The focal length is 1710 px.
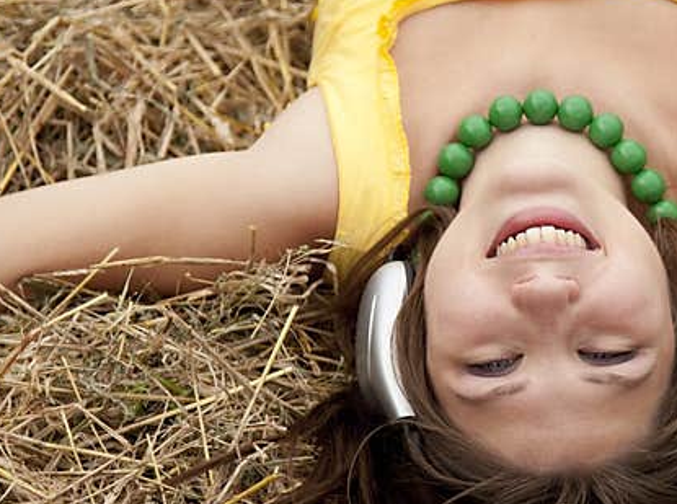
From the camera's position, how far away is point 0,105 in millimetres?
3827

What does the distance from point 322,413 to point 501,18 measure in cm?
90

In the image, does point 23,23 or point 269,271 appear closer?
point 269,271

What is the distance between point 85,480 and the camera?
309cm

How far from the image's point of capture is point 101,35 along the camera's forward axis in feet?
13.0

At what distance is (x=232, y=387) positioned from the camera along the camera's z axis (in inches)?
128

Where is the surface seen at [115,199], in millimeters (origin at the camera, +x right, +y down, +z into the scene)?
(-431, -101, 3365)

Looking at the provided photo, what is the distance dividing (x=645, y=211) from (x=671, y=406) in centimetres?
45

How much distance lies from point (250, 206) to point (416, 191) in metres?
0.33

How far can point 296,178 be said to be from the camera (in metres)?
3.36

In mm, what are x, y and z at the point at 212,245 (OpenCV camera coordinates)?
(-245, -13, 3390)

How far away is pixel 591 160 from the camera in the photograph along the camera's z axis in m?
3.29

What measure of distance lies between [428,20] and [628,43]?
1.35ft

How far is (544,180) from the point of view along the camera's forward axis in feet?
10.4

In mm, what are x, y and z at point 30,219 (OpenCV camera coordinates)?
(-596, -63, 3389)

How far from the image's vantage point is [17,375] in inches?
129

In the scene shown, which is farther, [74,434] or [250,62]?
[250,62]

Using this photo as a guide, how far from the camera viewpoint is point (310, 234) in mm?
3402

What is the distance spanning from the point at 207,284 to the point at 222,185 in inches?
8.2

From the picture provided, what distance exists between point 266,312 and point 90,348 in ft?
1.13

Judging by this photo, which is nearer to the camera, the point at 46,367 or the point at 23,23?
the point at 46,367
